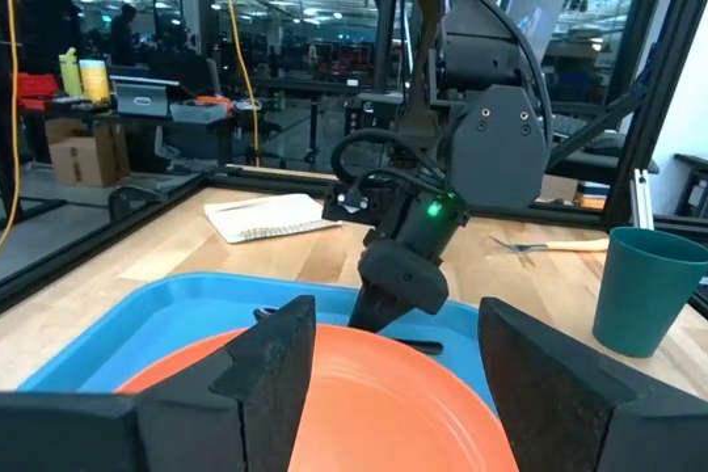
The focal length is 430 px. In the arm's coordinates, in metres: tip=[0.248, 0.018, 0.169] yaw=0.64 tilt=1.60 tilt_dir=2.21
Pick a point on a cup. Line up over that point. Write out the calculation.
Cup: pixel (657, 262)
Going straight down, the gripper lands: below the picture
Offset right in the picture ~ 0.261 m
Offset up in the picture ~ 0.247 m
Picture right, in the arm's axes = (cos(yaw), sin(yaw)) = (cos(0.64), sin(0.64)) = (0.802, 0.597)
Picture up, in the arm's axes = (-sin(yaw), cos(yaw)) = (-0.597, 0.802)
Move = offset right * picture right + offset up * picture up = 0.261 * (0.802, 0.597) + 0.247 * (-0.597, 0.802) = (0.062, 0.354) m
Target = tip + move = (0.248, 0.018) + (0.062, 0.354) = (0.310, 0.372) m
Distance to move = sqrt(0.062**2 + 0.354**2) = 0.359 m
Lined up to begin with (within 0.02 m)? 0.359 >= 0.02, so no
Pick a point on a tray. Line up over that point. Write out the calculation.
Tray: pixel (188, 307)
Going straight down, the gripper lands: below the picture
Offset right in the picture ~ -0.162 m
Offset up in the picture ~ 0.279 m
Picture right, in the arm's axes = (cos(yaw), sin(yaw)) = (cos(0.64), sin(0.64)) = (0.802, 0.597)
Picture up, in the arm's axes = (-sin(yaw), cos(yaw)) = (-0.597, 0.802)
Move = offset right * picture right + offset up * picture up = -0.162 * (0.802, 0.597) + 0.279 * (-0.597, 0.802) = (-0.296, 0.127) m
Target = tip + move = (0.248, 0.018) + (-0.296, 0.127) = (-0.048, 0.145) m
Distance to move = sqrt((-0.296)**2 + 0.127**2) = 0.322 m
Lined up to begin with (within 0.02 m)? 0.322 >= 0.02, so no
